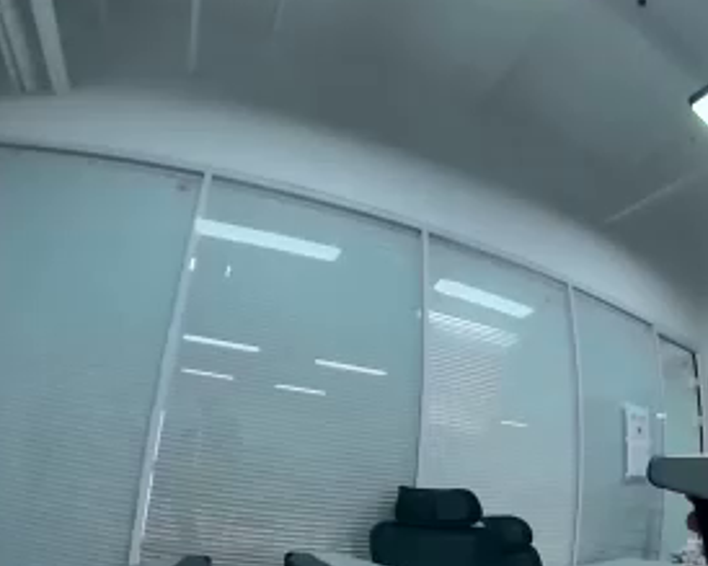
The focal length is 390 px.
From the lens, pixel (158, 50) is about 200.3 centimeters away.
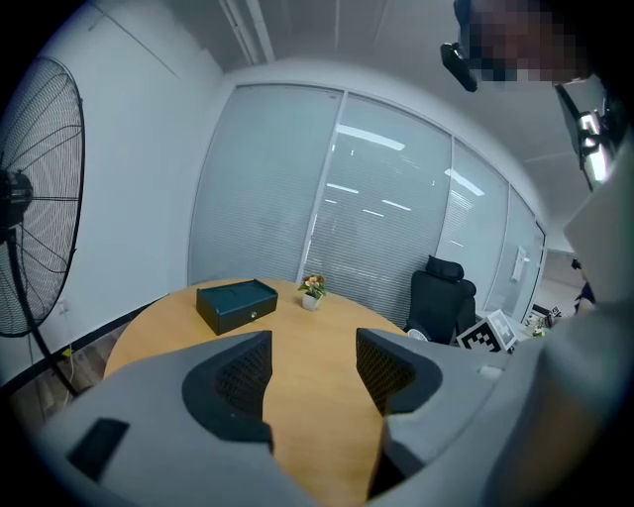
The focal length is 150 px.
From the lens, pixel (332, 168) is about 107.2 centimeters away.
